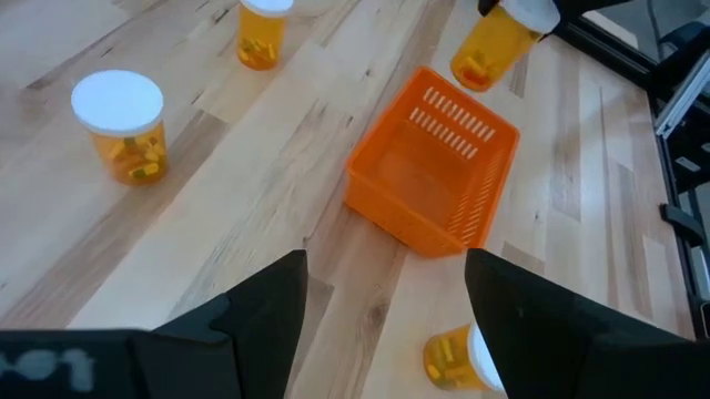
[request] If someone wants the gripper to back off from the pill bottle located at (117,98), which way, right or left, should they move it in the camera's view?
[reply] Right
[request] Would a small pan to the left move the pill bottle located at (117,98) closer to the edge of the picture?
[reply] No
